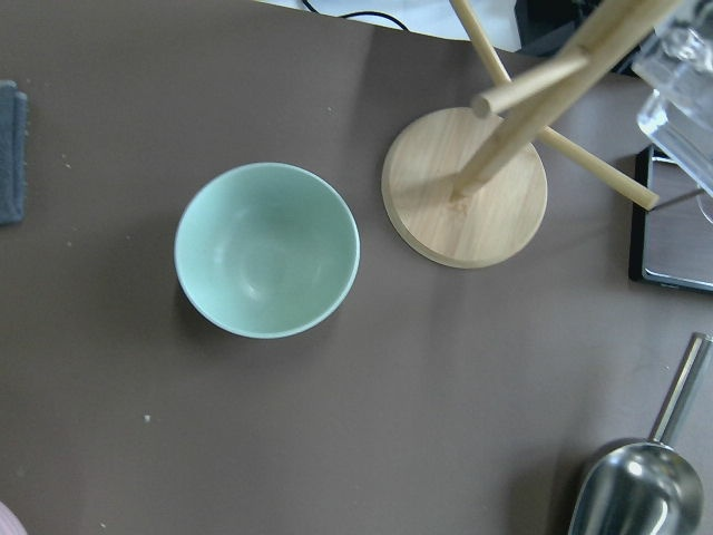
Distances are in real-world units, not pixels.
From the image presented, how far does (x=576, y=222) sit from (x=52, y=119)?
0.467m

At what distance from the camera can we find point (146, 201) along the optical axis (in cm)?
43.2

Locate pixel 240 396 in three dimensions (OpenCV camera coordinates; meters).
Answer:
(-0.094, 0.104, 0.410)

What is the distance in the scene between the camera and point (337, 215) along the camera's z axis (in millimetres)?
396

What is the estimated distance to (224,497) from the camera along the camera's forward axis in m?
0.394

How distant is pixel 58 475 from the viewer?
0.386m

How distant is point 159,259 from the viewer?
424mm

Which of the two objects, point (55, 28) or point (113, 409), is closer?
point (113, 409)

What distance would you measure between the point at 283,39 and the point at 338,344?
0.927 ft

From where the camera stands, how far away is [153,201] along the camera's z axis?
432 millimetres

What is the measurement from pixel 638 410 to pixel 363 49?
403 mm

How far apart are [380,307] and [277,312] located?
87mm

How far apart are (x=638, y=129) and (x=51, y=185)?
532mm

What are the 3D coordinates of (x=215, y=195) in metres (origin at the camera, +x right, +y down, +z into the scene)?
(-0.107, -0.053, 0.388)

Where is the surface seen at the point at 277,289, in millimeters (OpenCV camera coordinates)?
(-65, 19, 420)

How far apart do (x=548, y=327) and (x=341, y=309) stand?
18.0 centimetres

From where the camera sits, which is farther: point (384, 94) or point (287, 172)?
point (384, 94)

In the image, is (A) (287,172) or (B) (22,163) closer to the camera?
(A) (287,172)

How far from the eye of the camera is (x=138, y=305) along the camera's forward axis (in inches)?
16.34

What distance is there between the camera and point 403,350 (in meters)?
0.430

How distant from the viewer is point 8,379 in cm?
39.5

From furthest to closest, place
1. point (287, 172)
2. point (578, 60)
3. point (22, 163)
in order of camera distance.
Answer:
point (22, 163) → point (287, 172) → point (578, 60)

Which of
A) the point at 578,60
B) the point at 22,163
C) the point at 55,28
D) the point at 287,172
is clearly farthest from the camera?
the point at 55,28
